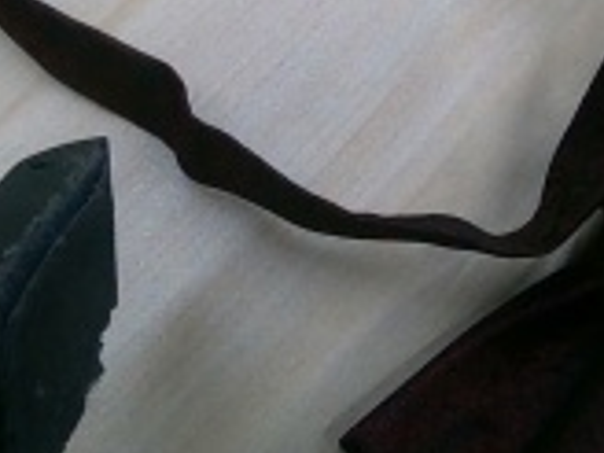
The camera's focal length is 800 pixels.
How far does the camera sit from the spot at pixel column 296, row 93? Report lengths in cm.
13.6 cm
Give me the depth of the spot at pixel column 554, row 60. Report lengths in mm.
139 mm
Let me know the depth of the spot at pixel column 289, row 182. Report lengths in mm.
128 mm
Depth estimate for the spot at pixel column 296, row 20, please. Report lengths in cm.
14.1 cm
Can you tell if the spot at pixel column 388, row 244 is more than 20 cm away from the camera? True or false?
false
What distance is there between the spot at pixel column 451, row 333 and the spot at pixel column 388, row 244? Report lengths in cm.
1.7 cm
